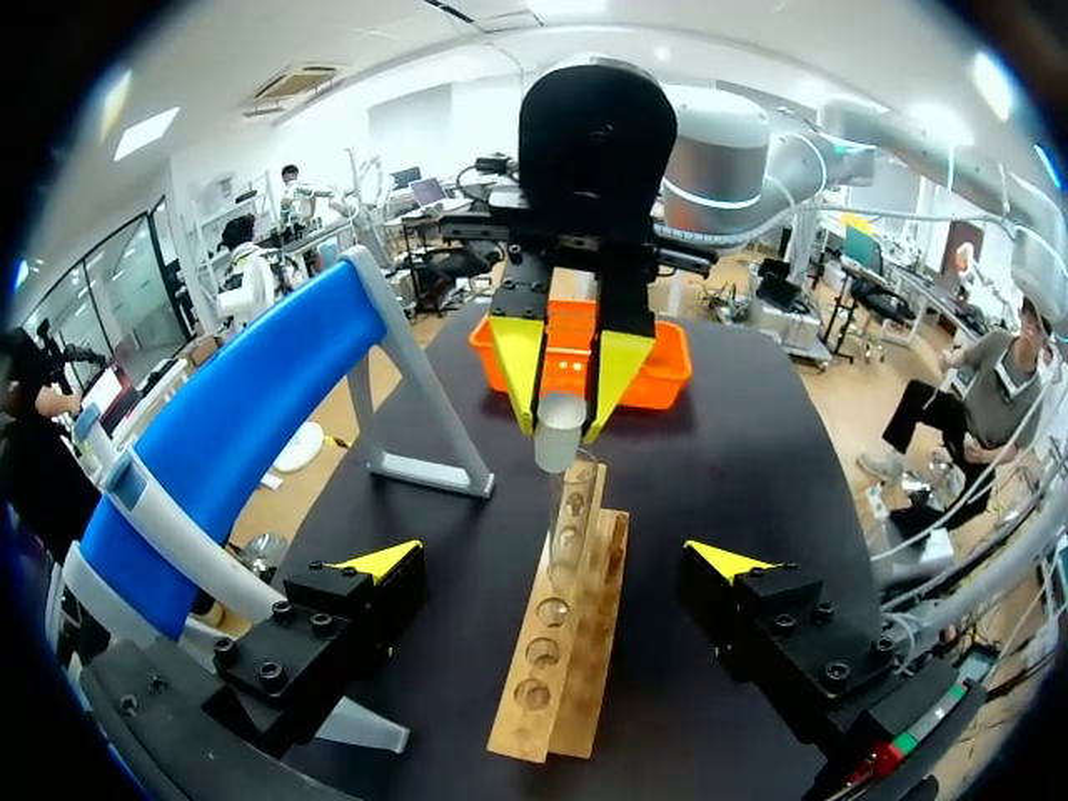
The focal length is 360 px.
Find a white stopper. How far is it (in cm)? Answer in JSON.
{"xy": [561, 409], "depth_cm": 12.7}
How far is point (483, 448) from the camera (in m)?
0.437
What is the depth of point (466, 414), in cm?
48.1
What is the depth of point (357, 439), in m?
0.451
